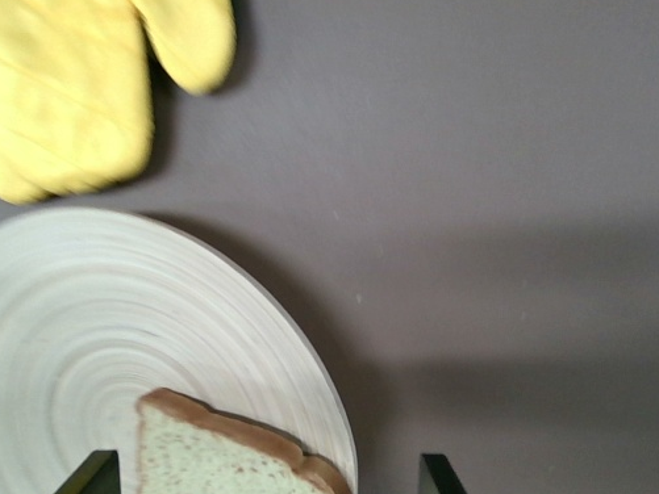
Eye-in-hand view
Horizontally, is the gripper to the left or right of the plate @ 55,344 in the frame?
right

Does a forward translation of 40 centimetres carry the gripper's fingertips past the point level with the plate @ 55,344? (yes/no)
Yes

